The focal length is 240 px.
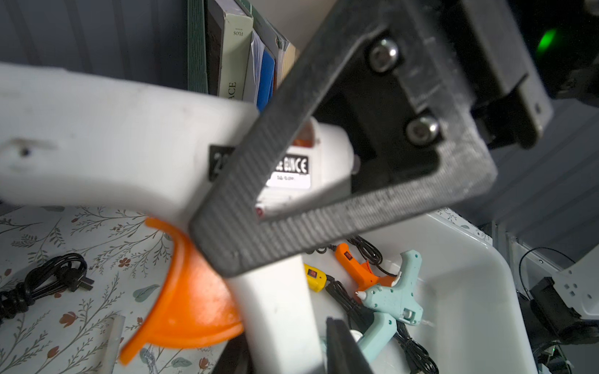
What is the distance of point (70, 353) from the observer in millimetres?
259

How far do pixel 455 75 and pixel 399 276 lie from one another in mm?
395

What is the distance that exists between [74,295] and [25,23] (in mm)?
316

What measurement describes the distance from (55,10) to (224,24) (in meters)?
0.21

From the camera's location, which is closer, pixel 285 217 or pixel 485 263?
pixel 285 217

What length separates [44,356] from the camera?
9.89 inches

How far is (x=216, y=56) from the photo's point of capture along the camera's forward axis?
1.193ft

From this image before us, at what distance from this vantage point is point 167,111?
0.06 metres

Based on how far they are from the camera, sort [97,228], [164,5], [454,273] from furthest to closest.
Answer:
[454,273] → [164,5] → [97,228]

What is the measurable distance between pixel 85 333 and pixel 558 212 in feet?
3.17

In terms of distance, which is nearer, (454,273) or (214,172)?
(214,172)

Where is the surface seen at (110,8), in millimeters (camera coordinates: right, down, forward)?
(-270, -237, 341)

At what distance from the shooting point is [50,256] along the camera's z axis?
0.31 m

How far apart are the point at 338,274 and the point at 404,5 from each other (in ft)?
1.38

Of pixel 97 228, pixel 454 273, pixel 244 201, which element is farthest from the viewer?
pixel 454 273

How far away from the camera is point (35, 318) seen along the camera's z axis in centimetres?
26.8

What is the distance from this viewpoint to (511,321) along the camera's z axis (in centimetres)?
34.3

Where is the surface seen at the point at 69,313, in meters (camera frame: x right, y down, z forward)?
(-0.282, 0.145, 0.281)

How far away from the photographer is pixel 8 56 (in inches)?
11.17

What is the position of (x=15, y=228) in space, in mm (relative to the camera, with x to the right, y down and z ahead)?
(-394, 54, 318)

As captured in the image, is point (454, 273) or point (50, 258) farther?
point (454, 273)

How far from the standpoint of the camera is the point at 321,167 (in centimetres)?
6.9
